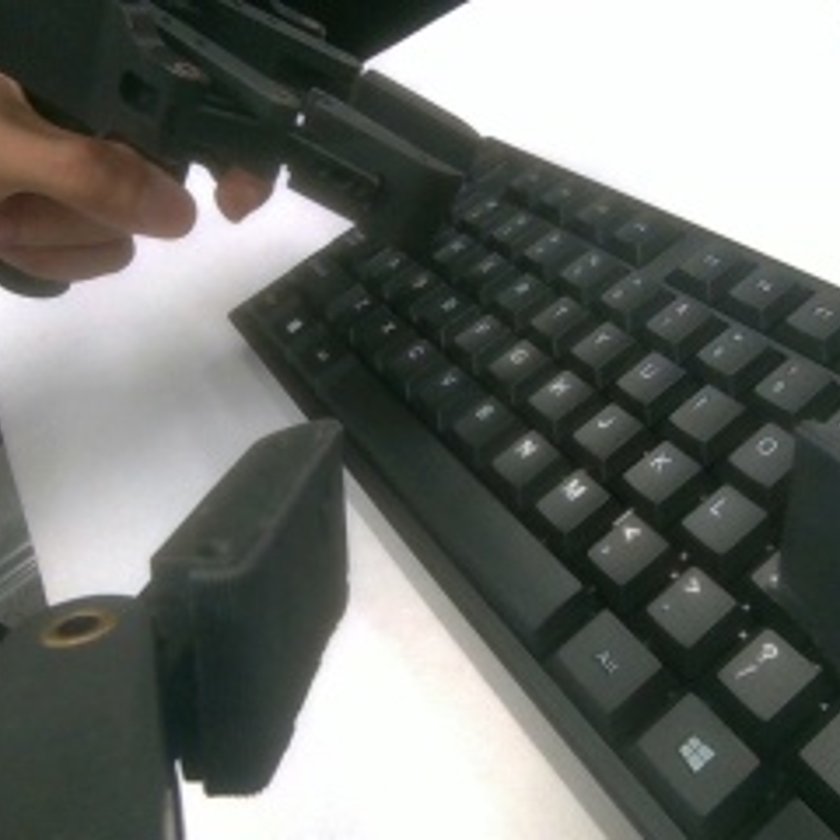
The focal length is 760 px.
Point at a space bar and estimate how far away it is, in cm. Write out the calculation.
Pixel: (516, 568)
Endpoints: (421, 526), (474, 480)
Apparent size = sqrt((474 - 421)^2 + (526 - 480)^2) = 70 px
Physical size: about 1.7 cm
Distance = focal length * physical size / apparent size = 760 * 1.7 / 70 = 18.5 cm
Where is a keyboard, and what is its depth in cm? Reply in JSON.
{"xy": [575, 369], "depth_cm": 20.9}
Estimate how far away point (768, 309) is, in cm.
19.7
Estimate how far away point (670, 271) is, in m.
0.22
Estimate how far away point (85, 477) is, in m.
0.27
